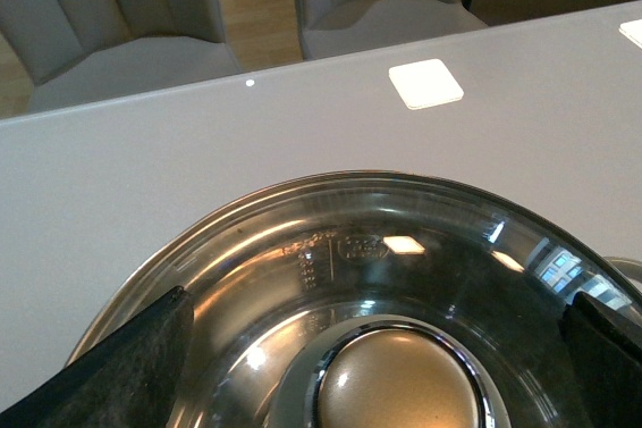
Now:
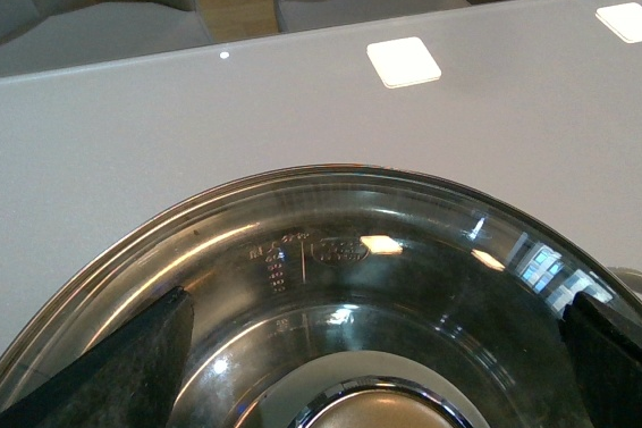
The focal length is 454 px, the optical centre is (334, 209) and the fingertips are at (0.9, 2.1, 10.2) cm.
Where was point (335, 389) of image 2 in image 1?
[355, 332]
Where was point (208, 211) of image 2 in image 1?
[239, 217]
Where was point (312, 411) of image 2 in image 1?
[336, 350]
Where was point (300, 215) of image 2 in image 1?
[326, 216]
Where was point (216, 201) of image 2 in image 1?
[246, 207]
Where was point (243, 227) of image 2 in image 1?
[272, 229]
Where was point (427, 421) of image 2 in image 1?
[438, 360]
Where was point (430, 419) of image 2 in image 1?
[441, 358]
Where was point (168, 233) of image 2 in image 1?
[203, 240]
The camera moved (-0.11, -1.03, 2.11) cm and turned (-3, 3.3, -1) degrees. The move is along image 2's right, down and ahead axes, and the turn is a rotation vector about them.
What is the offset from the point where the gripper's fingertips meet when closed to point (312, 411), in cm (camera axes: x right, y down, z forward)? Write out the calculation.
Same point in image 1: (336, 350)
Lens distortion: small
Without the rotation = (336, 350) rotated by (3, -3.3, 1) degrees = (308, 324)
Shift in y = 324 - 411 = -87 px
Pixels from centre = 324 - 209 = 115 px
Depth = (focal length * move down - pixels from centre * move ahead) / shift = (454 * (-1.03) - 115 * 2.11) / (-87) = (-467.62 - 242.65) / (-87) = -710.27 / (-87) = 8.2 cm
Right of the camera = (x - centre x) * depth / focal length = (312 - 334) * 8.2 / 454 = -0.4 cm
Down from the camera = (y - centre y) * depth / focal length = (411 - 209) * 8.2 / 454 = 3.6 cm
Offset = (right, down, depth) - fingertips = (-0.4, 3.6, 8.2) - (0.9, 2.1, 10.2) = (-1.3, 1.5, -2.0) cm
Would the fingertips close on that exact spot? yes
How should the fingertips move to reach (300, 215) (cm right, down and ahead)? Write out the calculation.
Same point in image 1: (326, 216)
Lens distortion: small
Without the rotation = (326, 216) rotated by (3, -3.3, 1) degrees = (300, 192)
Shift in y = 192 - 215 = -23 px
Pixels from centre = 192 - 209 = -17 px
Depth = (focal length * move down - pixels from centre * move ahead) / shift = (454 * (-1.03) - (-17) * 2.11) / (-23) = (-467.62 - (-35.87)) / (-23) = -431.75 / (-23) = 18.8 cm
Right of the camera = (x - centre x) * depth / focal length = (300 - 334) * 18.8 / 454 = -1.4 cm
Down from the camera = (y - centre y) * depth / focal length = (215 - 209) * 18.8 / 454 = 0.2 cm
Offset = (right, down, depth) - fingertips = (-1.4, 0.2, 18.8) - (0.9, 2.1, 10.2) = (-2.3, -1.9, 8.6) cm
Would the fingertips close on that exact spot? no
